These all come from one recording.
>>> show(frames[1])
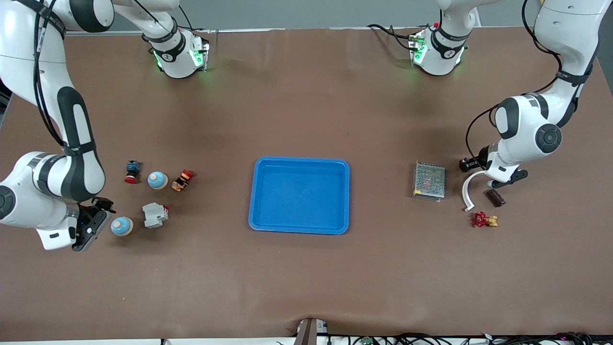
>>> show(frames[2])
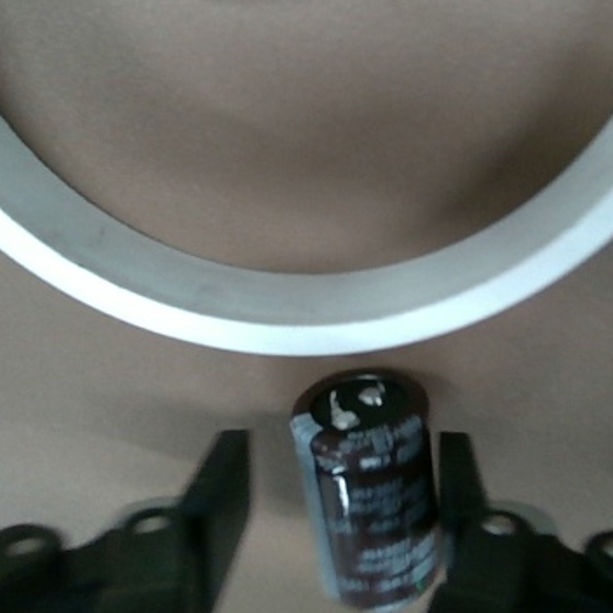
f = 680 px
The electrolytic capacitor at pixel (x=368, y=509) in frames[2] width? 2.7 cm
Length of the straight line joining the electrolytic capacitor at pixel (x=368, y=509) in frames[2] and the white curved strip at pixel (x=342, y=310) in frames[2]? 4.2 cm
